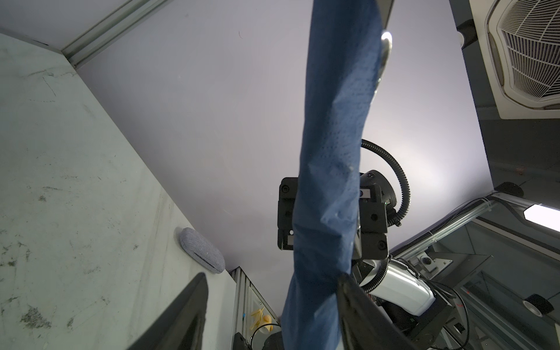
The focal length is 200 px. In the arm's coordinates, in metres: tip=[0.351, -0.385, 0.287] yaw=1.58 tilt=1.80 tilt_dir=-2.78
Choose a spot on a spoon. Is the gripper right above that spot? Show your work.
Spoon: pixel (385, 48)
Spot straight below the gripper: (273, 286)
Offset right in the picture: about -0.055 m (measured parallel to the ground, though from here the point appears right of the landing spot)
Offset up in the picture: about -0.019 m (measured parallel to the ground, though from here the point appears above the landing spot)
Picture right, in the arm's axes = (cos(yaw), sin(yaw)) = (cos(1.58), sin(1.58)) = (-0.009, 1.000)
Picture up, in the arm's axes = (-sin(yaw), cos(yaw)) = (-1.000, -0.009)
Move = offset right * picture right + offset up * picture up = -0.055 * (-0.009, 1.000) + (-0.019) * (-1.000, -0.009) = (0.019, -0.055) m
New position = tip + move = (0.351, -0.385) + (0.019, -0.055) = (0.370, -0.440) m
Length of the move = sqrt(0.019^2 + (-0.055)^2) = 0.058 m
Lined up (within 0.02 m)? 0.058 >= 0.02, so no
